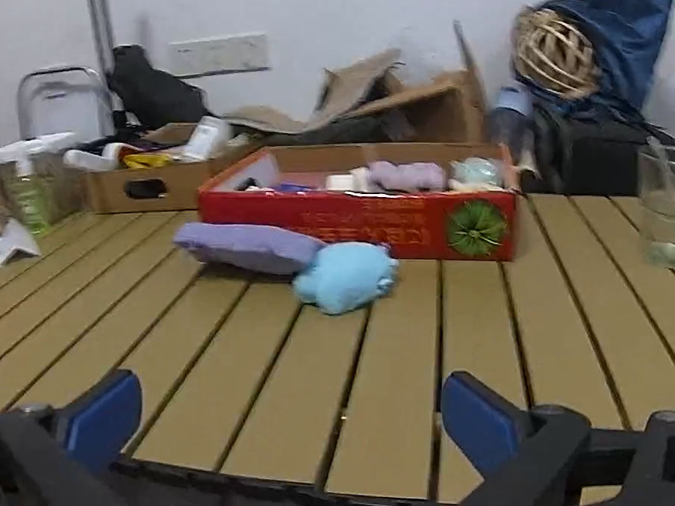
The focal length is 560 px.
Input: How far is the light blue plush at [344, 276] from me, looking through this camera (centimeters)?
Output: 46.2
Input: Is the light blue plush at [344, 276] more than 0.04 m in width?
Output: Yes
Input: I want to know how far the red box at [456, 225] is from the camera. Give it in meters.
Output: 0.508
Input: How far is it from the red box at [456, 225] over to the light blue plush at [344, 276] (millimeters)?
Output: 128
